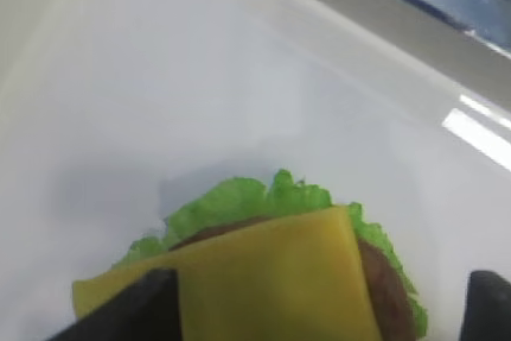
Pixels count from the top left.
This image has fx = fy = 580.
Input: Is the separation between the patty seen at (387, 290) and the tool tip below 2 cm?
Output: No
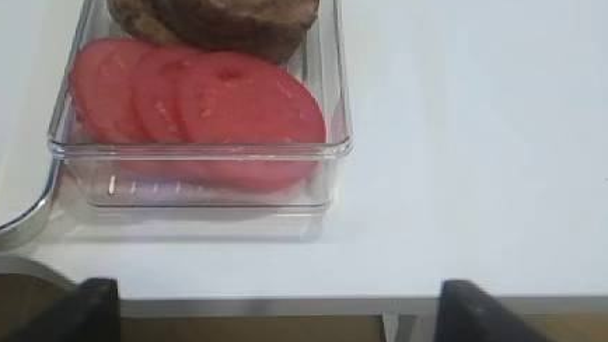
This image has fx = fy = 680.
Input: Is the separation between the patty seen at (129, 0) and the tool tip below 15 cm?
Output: No
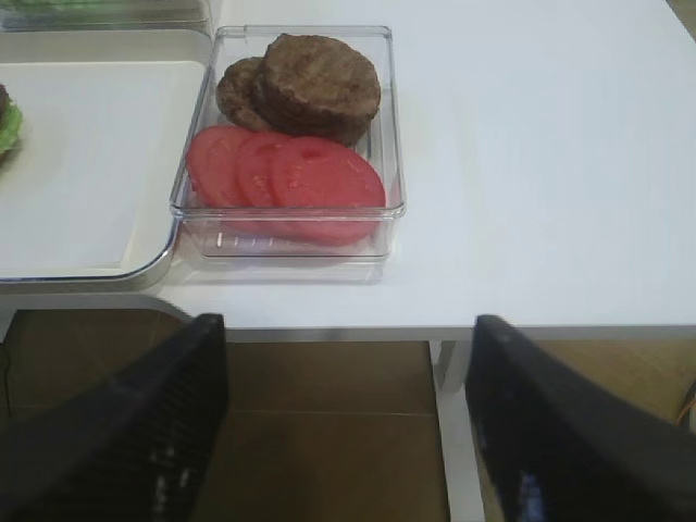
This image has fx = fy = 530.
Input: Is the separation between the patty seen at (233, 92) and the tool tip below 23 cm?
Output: No
